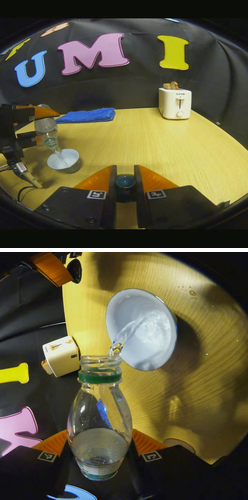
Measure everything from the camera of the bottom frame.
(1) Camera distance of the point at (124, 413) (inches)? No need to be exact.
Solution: 4 in
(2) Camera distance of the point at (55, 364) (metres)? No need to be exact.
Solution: 0.42 m
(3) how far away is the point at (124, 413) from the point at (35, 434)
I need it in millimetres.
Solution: 450 mm
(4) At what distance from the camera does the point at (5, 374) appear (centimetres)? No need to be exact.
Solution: 35 cm
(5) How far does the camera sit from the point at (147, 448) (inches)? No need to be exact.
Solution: 3 in
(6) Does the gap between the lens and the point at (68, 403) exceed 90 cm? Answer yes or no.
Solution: no
